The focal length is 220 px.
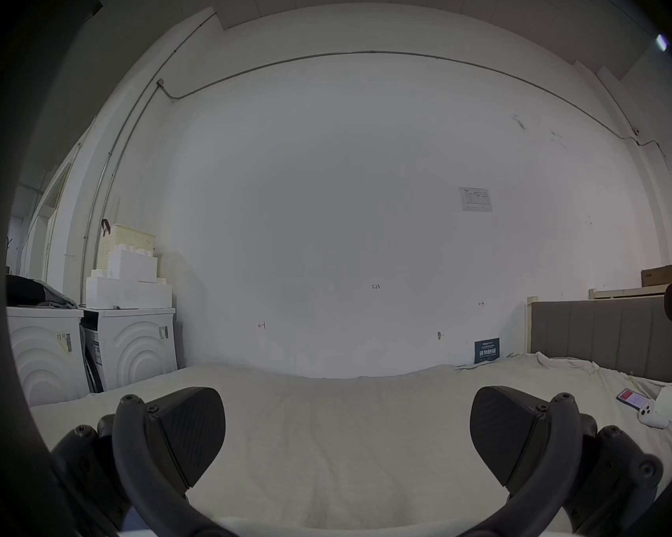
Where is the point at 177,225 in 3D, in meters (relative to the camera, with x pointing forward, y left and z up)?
(1.372, 1.170, 0.327)

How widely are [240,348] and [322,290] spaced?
23.80 inches

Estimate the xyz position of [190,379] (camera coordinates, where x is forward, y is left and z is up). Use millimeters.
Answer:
(830, 699, -514)

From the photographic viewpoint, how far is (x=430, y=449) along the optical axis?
38.5 cm

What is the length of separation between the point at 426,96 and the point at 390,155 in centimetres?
74.0

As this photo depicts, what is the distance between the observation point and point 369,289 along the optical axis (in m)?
1.15

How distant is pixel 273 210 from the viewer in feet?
4.20

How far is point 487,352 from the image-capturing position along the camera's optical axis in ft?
3.34

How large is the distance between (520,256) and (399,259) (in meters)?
0.81

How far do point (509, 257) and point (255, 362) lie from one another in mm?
1638

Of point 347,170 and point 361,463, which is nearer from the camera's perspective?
point 361,463

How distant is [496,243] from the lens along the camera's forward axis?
3.627 ft

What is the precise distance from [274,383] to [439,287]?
0.96m

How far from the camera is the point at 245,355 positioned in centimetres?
117.0

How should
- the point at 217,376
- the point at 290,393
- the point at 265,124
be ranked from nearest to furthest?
the point at 290,393 < the point at 217,376 < the point at 265,124

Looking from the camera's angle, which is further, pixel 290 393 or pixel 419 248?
pixel 419 248

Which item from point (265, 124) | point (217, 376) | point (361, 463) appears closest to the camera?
point (361, 463)

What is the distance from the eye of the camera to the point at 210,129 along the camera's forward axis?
148.3 centimetres

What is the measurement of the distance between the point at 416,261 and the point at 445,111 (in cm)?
121.2

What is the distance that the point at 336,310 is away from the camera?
1.15m

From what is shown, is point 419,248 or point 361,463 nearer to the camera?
point 361,463

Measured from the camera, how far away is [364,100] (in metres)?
1.34

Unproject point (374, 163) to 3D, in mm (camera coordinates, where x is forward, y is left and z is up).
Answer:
(1253, -229, 645)
